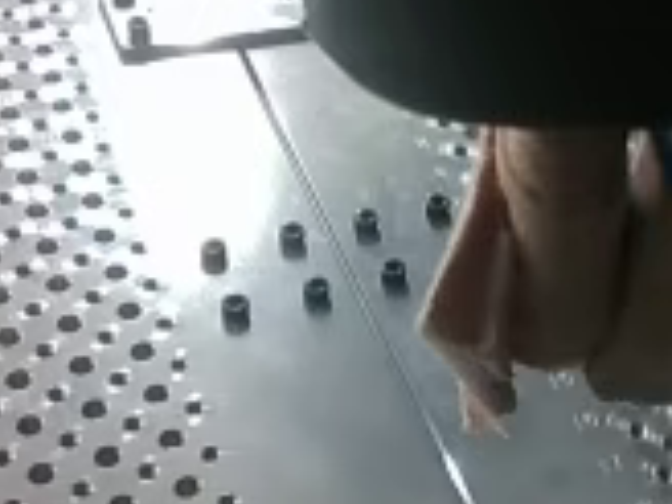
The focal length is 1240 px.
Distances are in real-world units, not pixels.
Measured point to point, pixel (x=440, y=436) and pixel (x=469, y=436) are one centimetre apart.
Looking through the camera, pixel (x=170, y=301) is about forty-seven centimetres away.
Between pixel (x=440, y=436) and pixel (x=219, y=120), the lens is nearest to pixel (x=440, y=436).
Pixel (x=10, y=51) lies at roughly fifty-seven centimetres from the camera.
Pixel (x=288, y=2) is farther from the camera than pixel (x=469, y=436) by eighteen centimetres.
From the viewpoint of this photo, pixel (x=10, y=346) is forty-five centimetres away.
